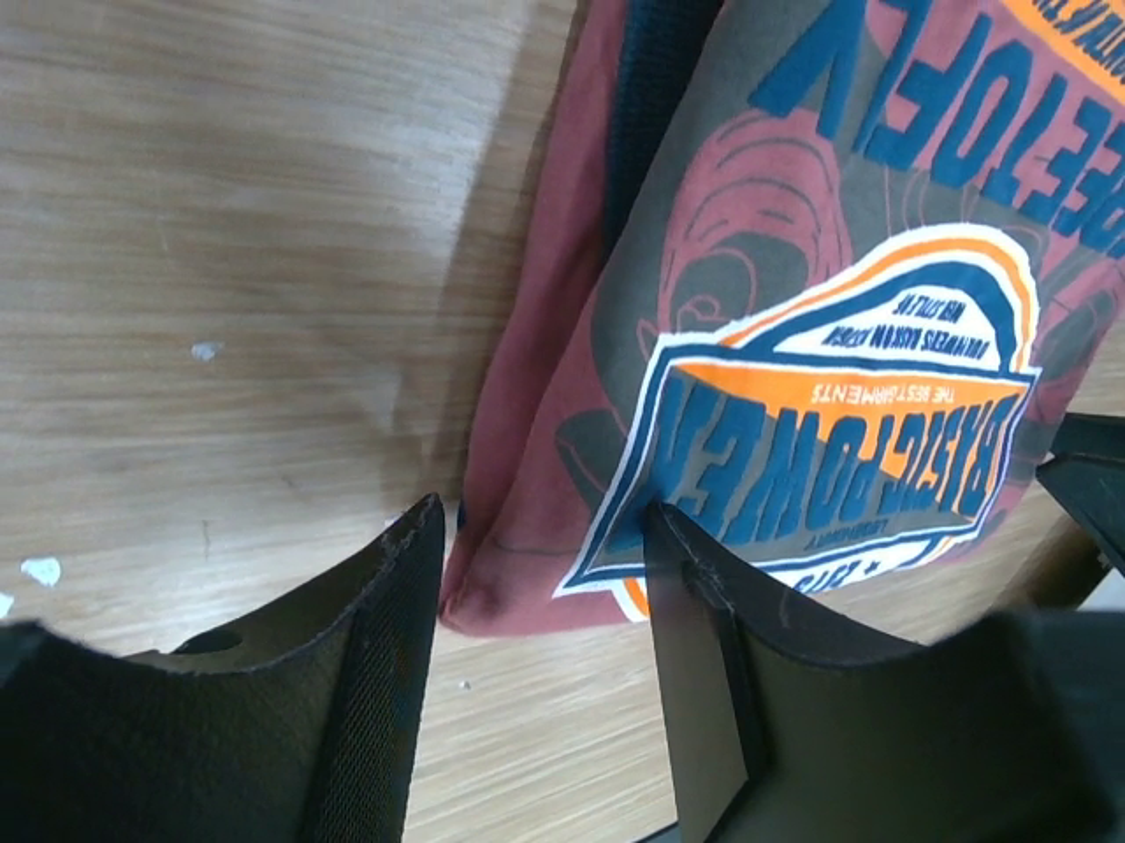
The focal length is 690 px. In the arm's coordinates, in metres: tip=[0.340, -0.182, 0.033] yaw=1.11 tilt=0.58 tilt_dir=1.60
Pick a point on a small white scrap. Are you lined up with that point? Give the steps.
Small white scrap: pixel (44, 569)
Going straight down, the gripper lands at: (548, 509)
Offset right in the image: about -0.091 m
Offset up in the image: about 0.007 m, after correcting for the viewing angle (in raw pixels, the point is below the landing spot)
Image right, in the arm's axes = (cos(yaw), sin(yaw)) = (cos(1.11), sin(1.11)) = (0.445, 0.896)
Image up, in the arm's axes = (-sin(yaw), cos(yaw)) = (-0.896, 0.445)
Move = offset right * image right + offset up * image up = -0.091 * (0.445, 0.896) + 0.007 * (-0.896, 0.445) = (-0.047, -0.078) m
Goal = tip + move = (0.340, -0.182) + (-0.047, -0.078) = (0.293, -0.260) m
Distance to move = sqrt((-0.047)^2 + (-0.078)^2) = 0.091 m
Lined up (within 0.02 m)? 0.091 >= 0.02, so no
